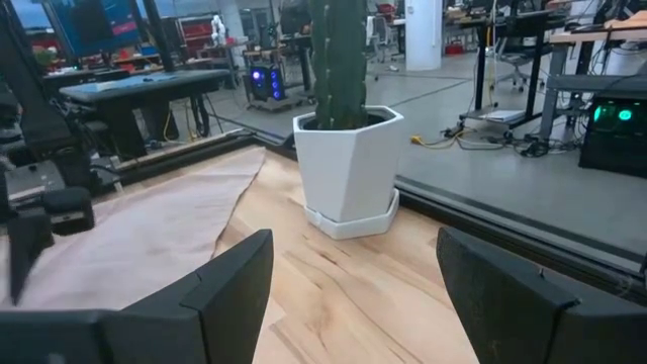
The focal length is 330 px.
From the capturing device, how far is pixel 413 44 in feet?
17.466

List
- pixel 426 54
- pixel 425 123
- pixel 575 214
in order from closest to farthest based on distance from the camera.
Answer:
1. pixel 575 214
2. pixel 425 123
3. pixel 426 54

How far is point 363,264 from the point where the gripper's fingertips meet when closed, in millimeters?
274

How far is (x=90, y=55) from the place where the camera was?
1.045 meters

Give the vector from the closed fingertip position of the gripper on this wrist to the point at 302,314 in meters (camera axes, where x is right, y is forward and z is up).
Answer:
(-0.032, 0.207, -0.107)

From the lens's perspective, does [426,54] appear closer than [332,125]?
No

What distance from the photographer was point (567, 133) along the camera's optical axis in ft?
9.164

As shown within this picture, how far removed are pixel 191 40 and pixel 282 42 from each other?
51.34 inches

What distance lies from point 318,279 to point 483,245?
28.5cm

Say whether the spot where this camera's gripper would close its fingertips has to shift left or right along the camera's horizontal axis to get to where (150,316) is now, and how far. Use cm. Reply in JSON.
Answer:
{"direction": "left", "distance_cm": 3.4}

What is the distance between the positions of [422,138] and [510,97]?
1.325m

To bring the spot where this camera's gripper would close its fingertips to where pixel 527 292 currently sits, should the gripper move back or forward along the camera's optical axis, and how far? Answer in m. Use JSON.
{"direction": "back", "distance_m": 0.043}

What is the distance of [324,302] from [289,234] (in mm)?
135

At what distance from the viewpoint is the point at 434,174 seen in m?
2.515

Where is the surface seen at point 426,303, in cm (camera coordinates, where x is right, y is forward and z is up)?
(9.6, 31.1, -11.3)

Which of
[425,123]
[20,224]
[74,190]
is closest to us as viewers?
[20,224]

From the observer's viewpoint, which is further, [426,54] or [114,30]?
[426,54]

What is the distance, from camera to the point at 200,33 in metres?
4.704

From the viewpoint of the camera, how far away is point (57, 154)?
1.943 ft

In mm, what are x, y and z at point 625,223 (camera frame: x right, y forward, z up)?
(1601, 1739, -212)

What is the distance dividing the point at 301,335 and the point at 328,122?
0.775 ft

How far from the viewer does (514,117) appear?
2978mm

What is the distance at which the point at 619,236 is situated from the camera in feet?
5.459

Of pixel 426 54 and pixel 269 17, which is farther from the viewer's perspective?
pixel 426 54

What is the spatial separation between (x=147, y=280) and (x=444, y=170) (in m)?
2.453

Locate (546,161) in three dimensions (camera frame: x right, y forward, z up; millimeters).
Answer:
(1687, 2488, 175)

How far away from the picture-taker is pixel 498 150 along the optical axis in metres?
2.774
